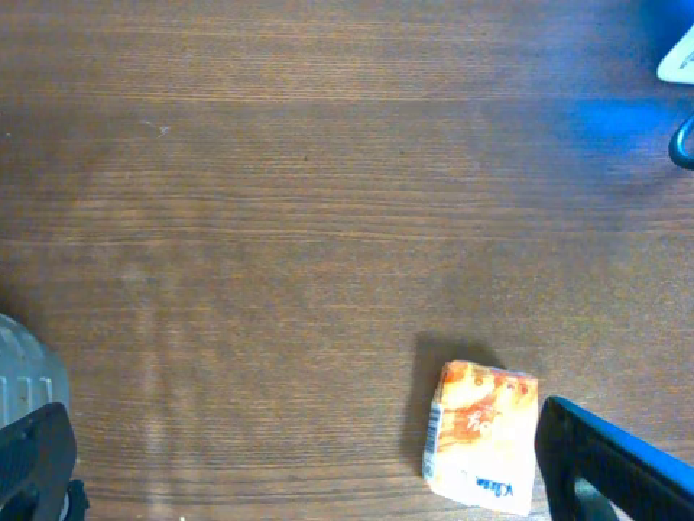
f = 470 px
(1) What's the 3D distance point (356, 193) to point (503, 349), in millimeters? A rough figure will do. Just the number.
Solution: 141
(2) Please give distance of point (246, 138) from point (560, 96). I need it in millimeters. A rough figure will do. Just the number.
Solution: 230
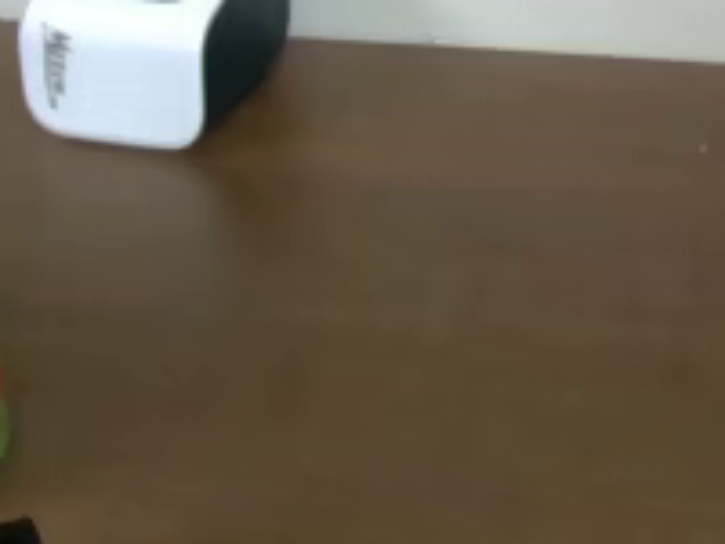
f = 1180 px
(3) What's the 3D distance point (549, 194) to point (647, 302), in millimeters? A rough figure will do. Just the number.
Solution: 87
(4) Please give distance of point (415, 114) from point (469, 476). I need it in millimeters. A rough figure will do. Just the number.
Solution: 252
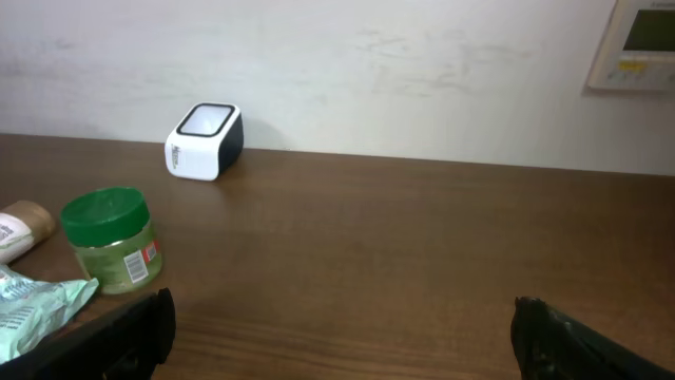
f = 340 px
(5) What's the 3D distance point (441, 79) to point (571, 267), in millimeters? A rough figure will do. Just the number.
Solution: 332
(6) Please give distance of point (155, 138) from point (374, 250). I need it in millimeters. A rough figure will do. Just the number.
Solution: 509
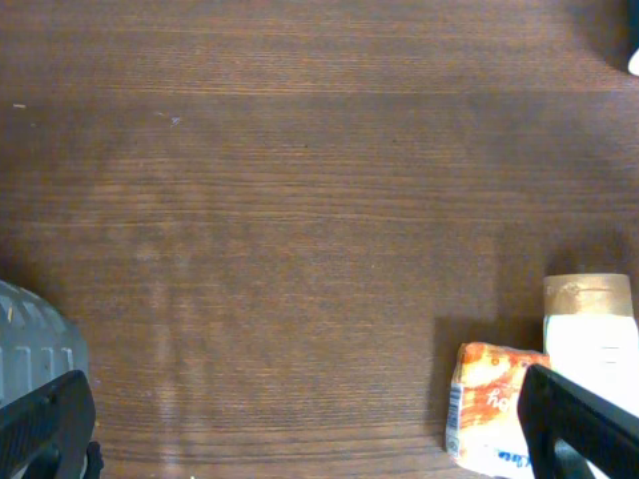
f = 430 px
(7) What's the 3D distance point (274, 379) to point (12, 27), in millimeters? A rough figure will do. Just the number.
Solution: 362
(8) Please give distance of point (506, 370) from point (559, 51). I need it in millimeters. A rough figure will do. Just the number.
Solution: 261
